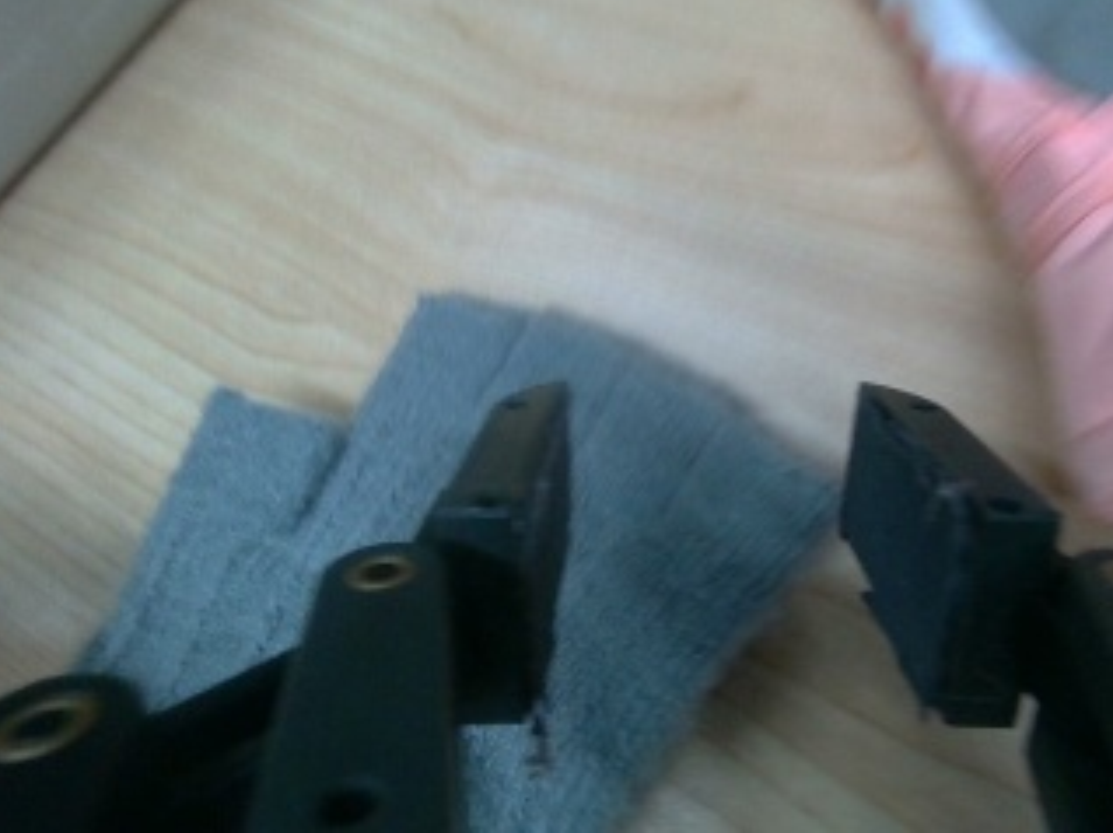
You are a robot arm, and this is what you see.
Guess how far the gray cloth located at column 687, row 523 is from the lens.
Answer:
approx. 13.6 cm
